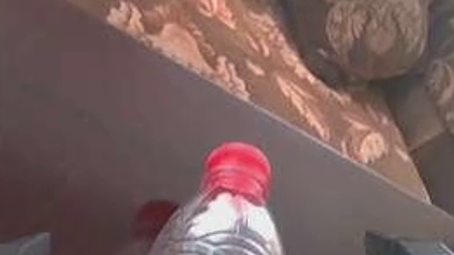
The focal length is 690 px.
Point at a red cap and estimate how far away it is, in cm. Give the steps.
Pixel: (236, 170)
Edges: (206, 163), (270, 178)
Span in the image = √((270 − 206)² + (178 − 163)²) = 66 px
Actual span ≈ 3.2 cm
Depth = focal length × actual span / span in the image = 690 × 3.2 / 66 = 33.5 cm
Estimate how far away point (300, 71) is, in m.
1.315
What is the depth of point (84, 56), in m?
0.380
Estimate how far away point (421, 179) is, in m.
1.392
